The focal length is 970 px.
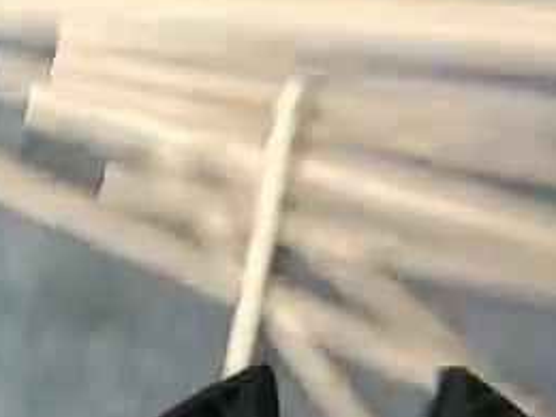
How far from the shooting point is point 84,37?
244mm

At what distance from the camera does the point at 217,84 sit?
0.811 feet

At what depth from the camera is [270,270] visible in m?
0.256

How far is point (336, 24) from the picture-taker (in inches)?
9.74

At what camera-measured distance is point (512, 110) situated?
25.4 centimetres

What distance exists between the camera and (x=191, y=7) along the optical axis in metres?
0.244

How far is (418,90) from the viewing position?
0.825 feet

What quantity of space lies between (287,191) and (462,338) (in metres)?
0.063

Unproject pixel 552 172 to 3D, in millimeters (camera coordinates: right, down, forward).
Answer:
(73, -10, 257)

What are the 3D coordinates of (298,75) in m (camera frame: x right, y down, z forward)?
(0.005, -0.034, 0.248)

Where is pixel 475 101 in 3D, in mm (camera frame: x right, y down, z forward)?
(52, -28, 253)

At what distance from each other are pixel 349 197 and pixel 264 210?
0.023m

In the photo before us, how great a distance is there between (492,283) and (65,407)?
4.67 inches

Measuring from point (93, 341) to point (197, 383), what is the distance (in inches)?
1.17

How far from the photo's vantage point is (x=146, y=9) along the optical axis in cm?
24.4

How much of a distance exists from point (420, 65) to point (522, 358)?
3.37 inches

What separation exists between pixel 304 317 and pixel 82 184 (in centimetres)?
6.7

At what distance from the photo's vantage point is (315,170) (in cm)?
25.2
